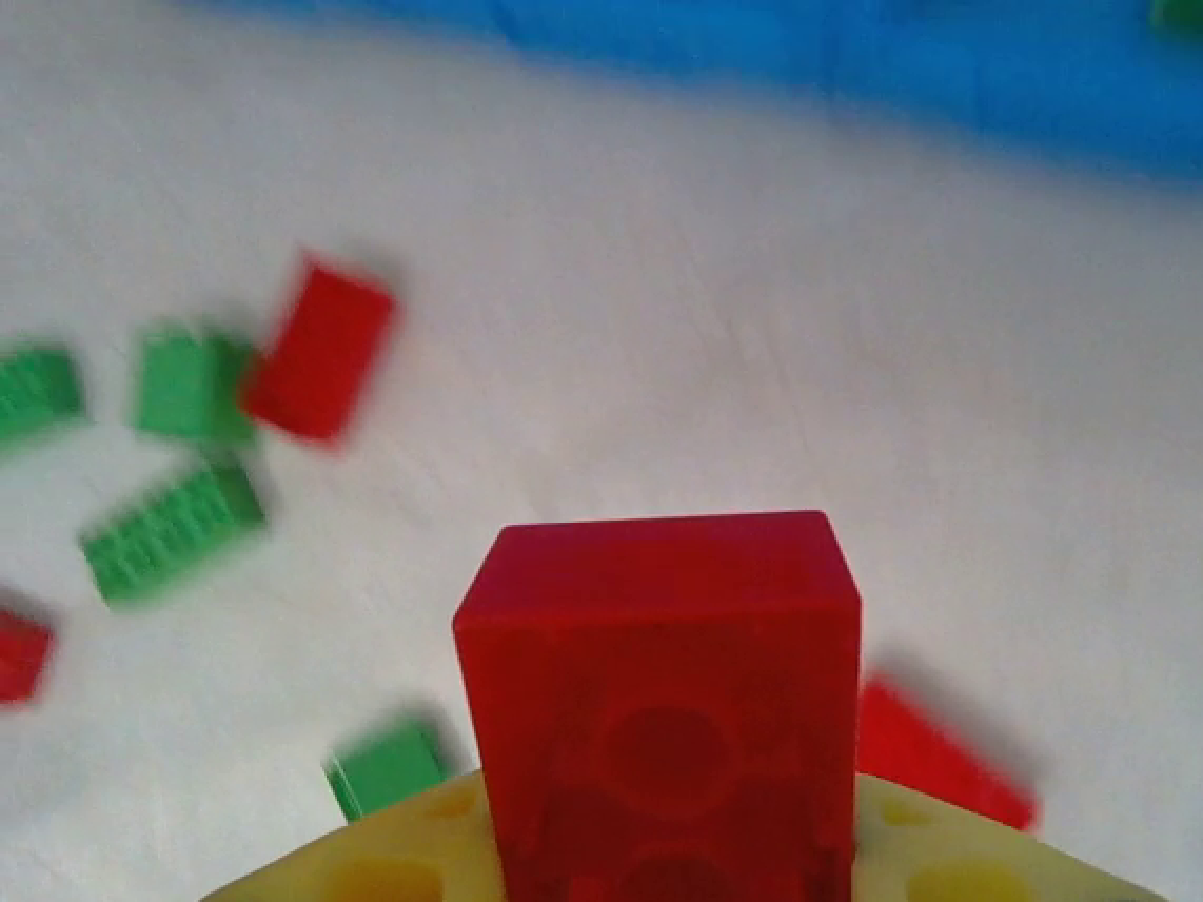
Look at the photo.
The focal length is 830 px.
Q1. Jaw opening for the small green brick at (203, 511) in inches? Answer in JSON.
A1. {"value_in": 1.3}

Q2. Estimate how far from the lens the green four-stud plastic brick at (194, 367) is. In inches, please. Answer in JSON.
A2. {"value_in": 11.6}

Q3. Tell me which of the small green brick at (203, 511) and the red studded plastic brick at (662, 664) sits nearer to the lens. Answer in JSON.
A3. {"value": "red studded plastic brick"}

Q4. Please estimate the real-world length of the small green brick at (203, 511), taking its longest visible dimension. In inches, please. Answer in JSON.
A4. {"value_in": 2.6}

